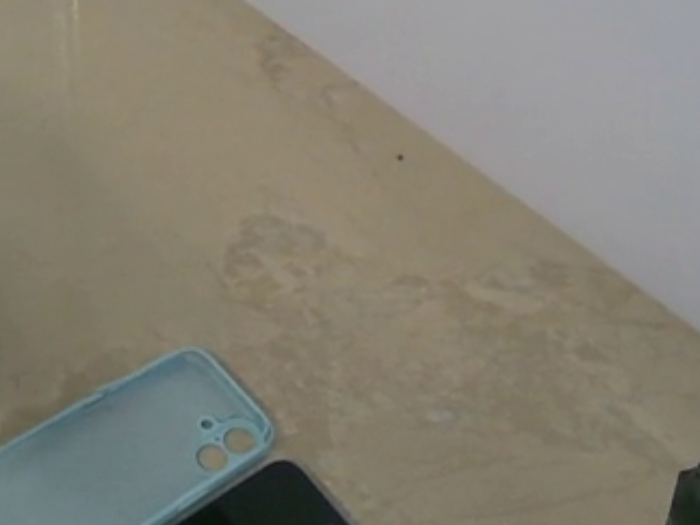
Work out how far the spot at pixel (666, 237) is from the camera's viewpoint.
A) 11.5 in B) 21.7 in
B
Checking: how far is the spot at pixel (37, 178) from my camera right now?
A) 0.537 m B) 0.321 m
A
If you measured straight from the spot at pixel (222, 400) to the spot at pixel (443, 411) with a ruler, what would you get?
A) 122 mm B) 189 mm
A
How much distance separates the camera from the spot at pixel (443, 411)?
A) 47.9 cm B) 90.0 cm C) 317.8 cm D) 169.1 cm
A
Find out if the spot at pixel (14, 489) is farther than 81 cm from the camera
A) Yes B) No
B
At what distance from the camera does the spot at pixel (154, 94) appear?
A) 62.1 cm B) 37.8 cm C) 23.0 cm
A
